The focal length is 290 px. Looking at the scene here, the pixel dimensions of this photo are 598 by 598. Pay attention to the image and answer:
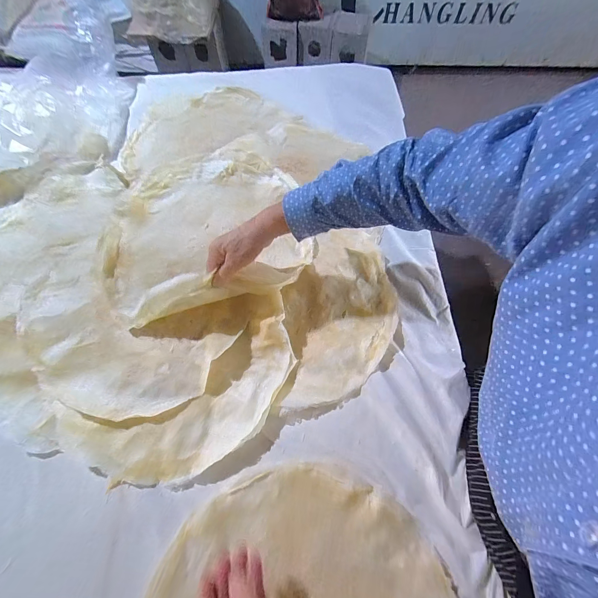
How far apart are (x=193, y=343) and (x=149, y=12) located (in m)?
1.606

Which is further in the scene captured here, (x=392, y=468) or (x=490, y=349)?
(x=392, y=468)

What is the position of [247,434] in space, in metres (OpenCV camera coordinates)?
(-0.072, 0.189, 0.404)

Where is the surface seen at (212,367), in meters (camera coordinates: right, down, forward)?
(-0.133, 0.105, 0.444)

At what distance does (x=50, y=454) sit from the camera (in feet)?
1.368

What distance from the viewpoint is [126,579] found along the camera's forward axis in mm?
366

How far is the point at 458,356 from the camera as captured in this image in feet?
1.517

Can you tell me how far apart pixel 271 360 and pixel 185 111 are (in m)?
0.611

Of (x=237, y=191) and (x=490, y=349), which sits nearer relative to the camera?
(x=490, y=349)

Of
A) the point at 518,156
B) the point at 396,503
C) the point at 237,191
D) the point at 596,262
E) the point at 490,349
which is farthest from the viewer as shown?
the point at 237,191

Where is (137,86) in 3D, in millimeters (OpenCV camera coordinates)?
(-394, -516, 703)

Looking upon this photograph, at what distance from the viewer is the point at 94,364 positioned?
1.489ft

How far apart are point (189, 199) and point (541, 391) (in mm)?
588

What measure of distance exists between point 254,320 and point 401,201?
280 mm

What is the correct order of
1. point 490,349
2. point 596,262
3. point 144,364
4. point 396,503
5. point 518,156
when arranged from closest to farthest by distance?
1. point 596,262
2. point 518,156
3. point 490,349
4. point 396,503
5. point 144,364

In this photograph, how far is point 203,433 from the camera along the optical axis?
425 millimetres

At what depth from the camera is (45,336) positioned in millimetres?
452

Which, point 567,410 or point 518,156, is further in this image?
point 518,156

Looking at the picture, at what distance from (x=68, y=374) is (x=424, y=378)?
1.785 feet

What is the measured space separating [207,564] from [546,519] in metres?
0.380

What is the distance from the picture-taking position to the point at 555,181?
0.589 ft

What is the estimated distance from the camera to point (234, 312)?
484mm

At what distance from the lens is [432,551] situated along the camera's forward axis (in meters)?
0.366
